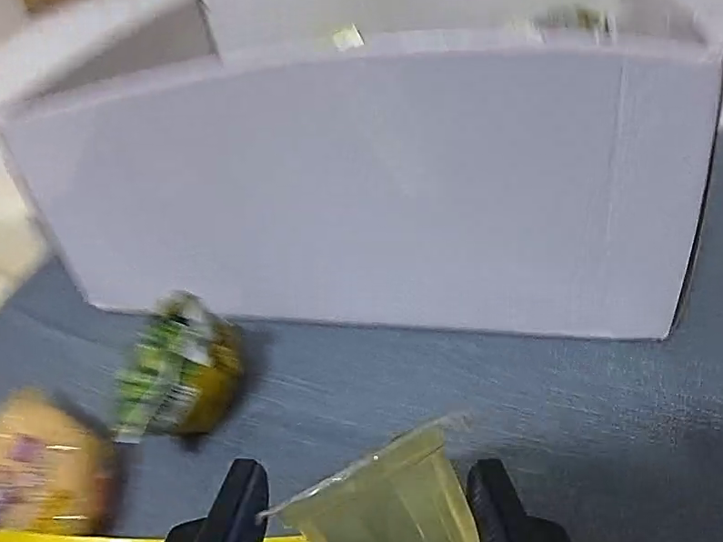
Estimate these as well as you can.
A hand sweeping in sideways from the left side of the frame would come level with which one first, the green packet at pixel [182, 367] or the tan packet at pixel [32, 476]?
the tan packet
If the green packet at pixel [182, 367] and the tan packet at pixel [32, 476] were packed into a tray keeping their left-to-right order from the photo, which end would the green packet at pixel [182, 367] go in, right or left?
right
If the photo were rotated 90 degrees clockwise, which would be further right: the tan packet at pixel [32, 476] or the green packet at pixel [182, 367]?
the green packet
